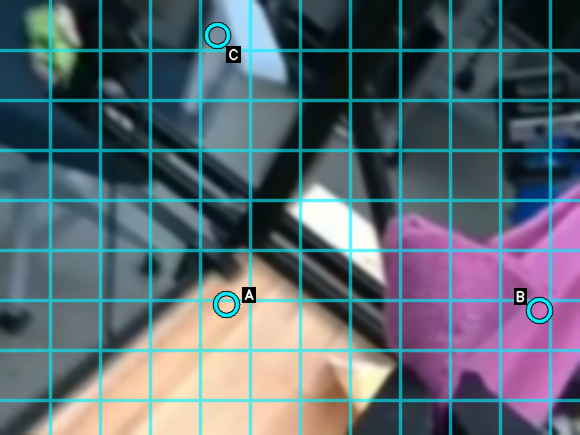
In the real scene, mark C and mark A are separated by 32.6 inches, point to point.
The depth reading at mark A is 28.3 inches.
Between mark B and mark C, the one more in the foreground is mark B.
